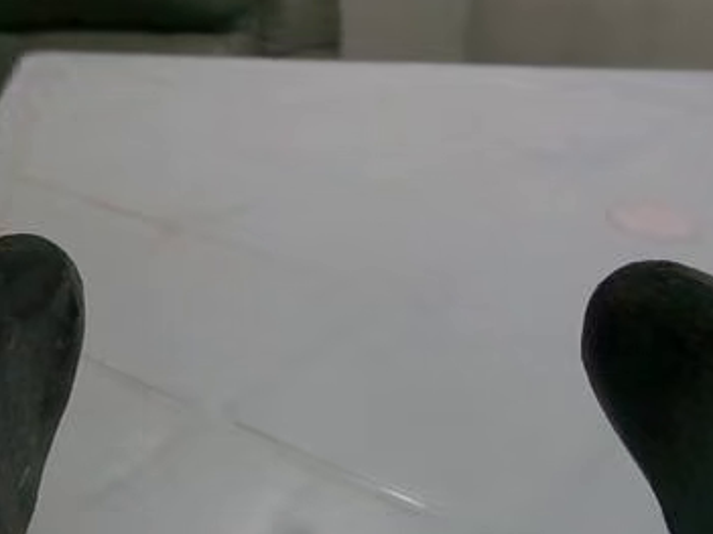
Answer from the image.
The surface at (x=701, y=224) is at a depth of 49.2 centimetres.
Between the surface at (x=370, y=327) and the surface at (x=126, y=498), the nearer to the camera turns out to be the surface at (x=126, y=498).
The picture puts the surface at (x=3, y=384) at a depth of 7.4 centimetres.
